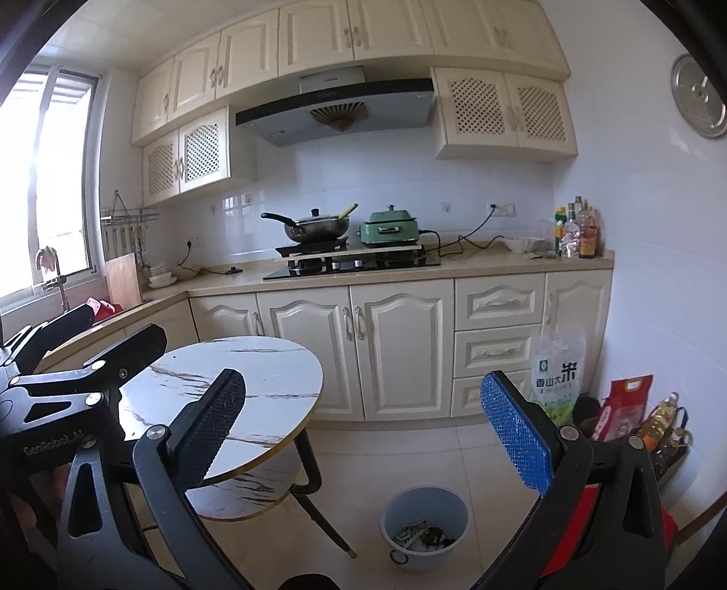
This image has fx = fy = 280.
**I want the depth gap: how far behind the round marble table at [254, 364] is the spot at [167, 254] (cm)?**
Approx. 98.6 centimetres

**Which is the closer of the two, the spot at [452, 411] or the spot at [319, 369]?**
The spot at [319, 369]

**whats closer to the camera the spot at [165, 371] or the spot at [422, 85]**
The spot at [165, 371]

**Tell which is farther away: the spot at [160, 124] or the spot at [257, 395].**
The spot at [160, 124]

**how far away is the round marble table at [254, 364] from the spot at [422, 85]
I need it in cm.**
Approx. 116.9 centimetres

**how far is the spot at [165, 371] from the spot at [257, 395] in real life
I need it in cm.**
Approx. 31.9 centimetres

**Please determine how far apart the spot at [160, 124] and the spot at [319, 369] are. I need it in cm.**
Approx. 167.0 centimetres

